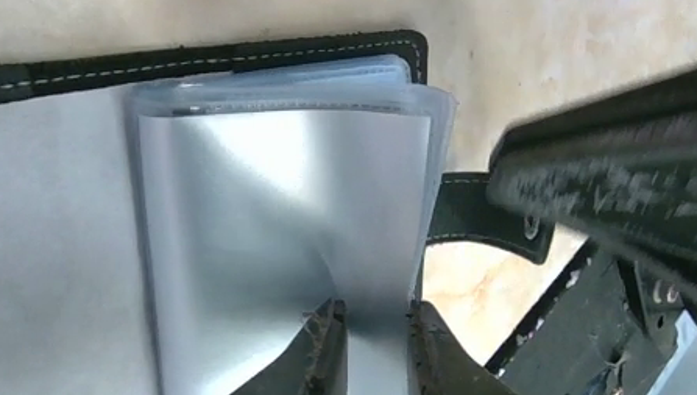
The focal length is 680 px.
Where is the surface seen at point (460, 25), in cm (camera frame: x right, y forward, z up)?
(3.2, 19.0, 4.8)

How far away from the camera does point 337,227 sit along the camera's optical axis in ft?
0.479

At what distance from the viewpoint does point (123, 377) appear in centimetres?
14.9

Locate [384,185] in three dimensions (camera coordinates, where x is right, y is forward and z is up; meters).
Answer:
(0.008, 0.145, 0.003)

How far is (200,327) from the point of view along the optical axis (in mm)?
145

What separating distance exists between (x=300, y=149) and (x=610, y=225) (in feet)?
0.208

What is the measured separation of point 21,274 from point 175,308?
0.030 metres

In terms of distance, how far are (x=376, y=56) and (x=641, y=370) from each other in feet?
0.767

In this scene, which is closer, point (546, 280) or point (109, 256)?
point (109, 256)

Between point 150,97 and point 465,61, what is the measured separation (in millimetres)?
97

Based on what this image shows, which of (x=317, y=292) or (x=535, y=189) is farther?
(x=317, y=292)

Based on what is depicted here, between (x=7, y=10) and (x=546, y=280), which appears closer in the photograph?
(x=7, y=10)

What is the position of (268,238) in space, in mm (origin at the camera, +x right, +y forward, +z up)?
(-17, 143, -9)

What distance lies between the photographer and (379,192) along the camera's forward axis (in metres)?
0.145

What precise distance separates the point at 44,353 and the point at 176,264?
0.031 meters

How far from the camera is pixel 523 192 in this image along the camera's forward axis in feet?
0.419

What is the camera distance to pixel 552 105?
228 mm

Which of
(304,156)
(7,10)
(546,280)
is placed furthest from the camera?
(546,280)

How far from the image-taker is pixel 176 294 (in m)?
0.143

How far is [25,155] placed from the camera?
4.94 inches

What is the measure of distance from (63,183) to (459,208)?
97mm

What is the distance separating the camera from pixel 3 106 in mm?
121

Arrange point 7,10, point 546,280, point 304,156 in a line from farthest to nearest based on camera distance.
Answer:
point 546,280 → point 304,156 → point 7,10
